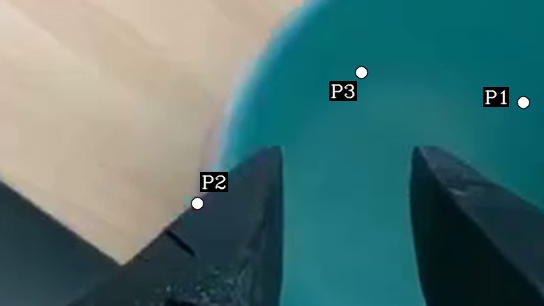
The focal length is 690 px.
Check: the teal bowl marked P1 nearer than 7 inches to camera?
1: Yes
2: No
2
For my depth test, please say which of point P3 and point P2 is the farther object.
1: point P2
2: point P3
2
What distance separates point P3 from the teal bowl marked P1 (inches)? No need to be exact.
3 inches.
